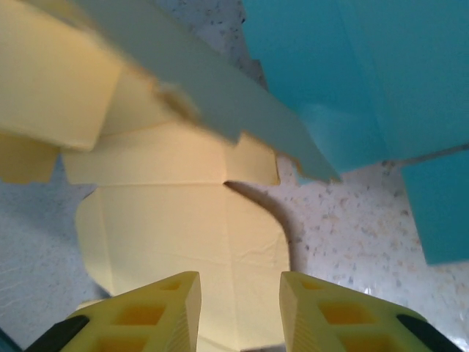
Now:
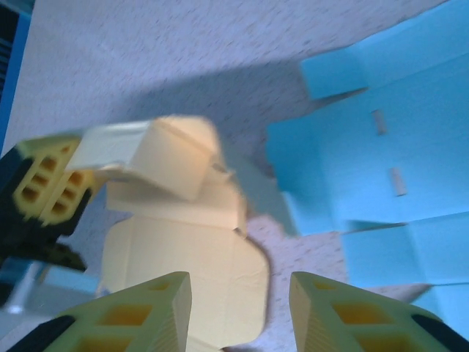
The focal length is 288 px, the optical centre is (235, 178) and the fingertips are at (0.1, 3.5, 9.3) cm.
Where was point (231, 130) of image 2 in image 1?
[191, 17]
